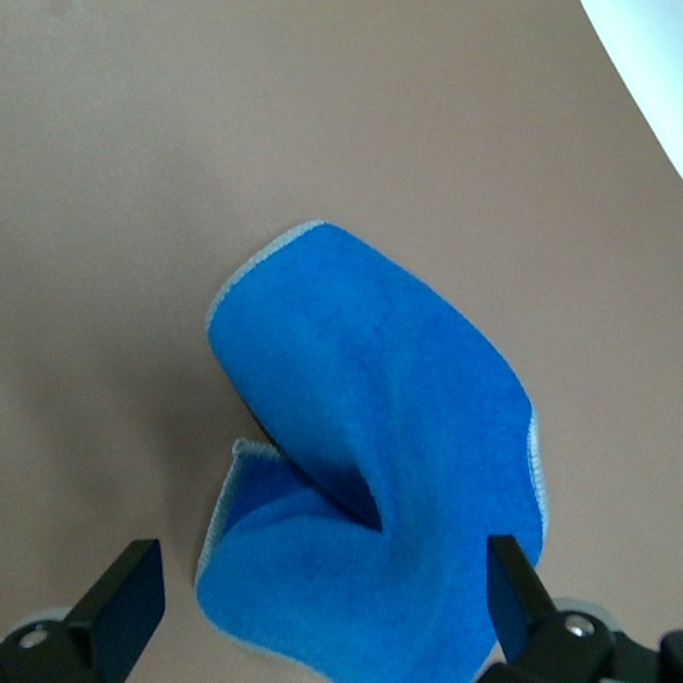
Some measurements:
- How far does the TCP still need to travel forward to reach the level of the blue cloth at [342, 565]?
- 2.6 centimeters
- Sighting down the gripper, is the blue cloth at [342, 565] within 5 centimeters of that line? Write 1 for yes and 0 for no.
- 1
